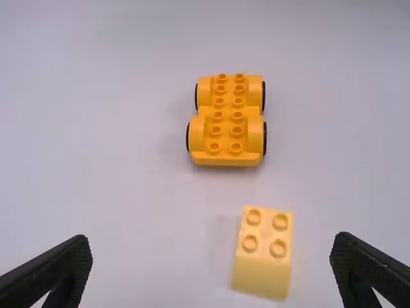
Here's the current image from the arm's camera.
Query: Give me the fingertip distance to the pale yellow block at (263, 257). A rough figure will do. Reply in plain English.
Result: The pale yellow block at (263, 257) sits 6 centimeters from the gripper's fingertips.
